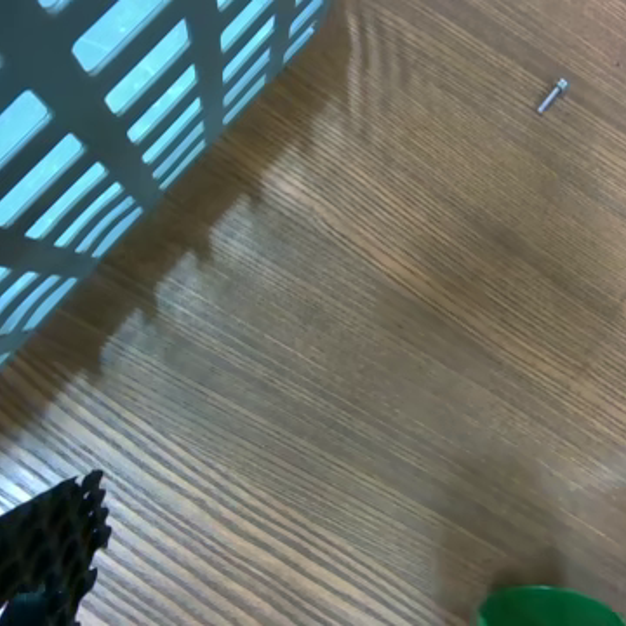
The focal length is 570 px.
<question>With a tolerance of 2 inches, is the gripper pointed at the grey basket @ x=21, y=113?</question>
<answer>nope</answer>
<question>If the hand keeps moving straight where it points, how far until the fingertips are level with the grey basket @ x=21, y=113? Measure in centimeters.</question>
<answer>3</answer>
